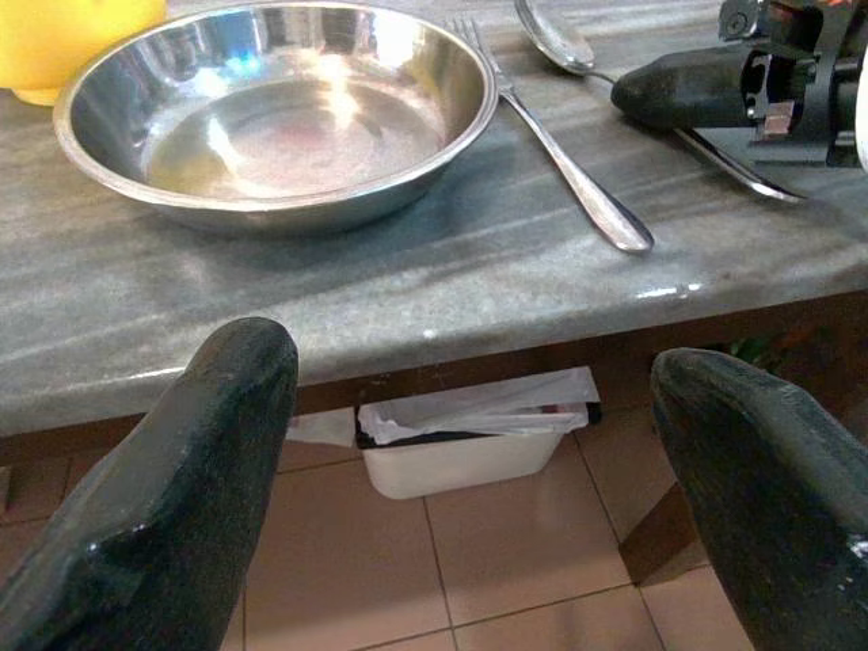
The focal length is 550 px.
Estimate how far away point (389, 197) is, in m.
0.178
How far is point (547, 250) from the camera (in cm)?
19.1
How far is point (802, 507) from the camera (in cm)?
6.2
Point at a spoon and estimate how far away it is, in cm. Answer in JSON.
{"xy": [549, 30], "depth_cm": 29.0}
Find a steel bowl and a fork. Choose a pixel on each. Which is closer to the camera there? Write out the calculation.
Steel bowl: pixel (290, 118), depth ≈ 23.5 cm
Fork: pixel (616, 223), depth ≈ 19.6 cm
Compare the depths: 19.6 < 23.5
Answer: fork
